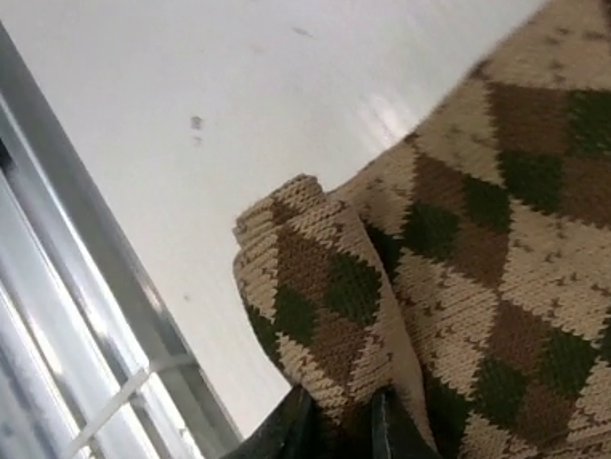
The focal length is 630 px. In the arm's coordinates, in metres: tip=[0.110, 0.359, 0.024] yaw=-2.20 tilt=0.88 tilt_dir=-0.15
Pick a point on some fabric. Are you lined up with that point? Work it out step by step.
Fabric: pixel (605, 260)
Going straight down, the gripper lands at: (376, 387)
Error right in the image: about 0.056 m
Error up in the image: about 0.033 m
Image right, in the arm's axes = (cos(yaw), sin(yaw)) = (cos(-2.20), sin(-2.20)) = (-0.589, -0.808)
Image up, in the arm's axes = (-sin(yaw), cos(yaw)) = (0.808, -0.589)
Move = error right * image right + error up * image up = 0.056 * (-0.589, -0.808) + 0.033 * (0.808, -0.589) = (-0.006, -0.065) m
Goal = tip + move = (0.110, 0.359) + (-0.006, -0.065) = (0.104, 0.294) m
Length of the move = sqrt((-0.006)^2 + (-0.065)^2) = 0.065 m
Lined up (within 0.02 m)? 0.065 >= 0.02, so no
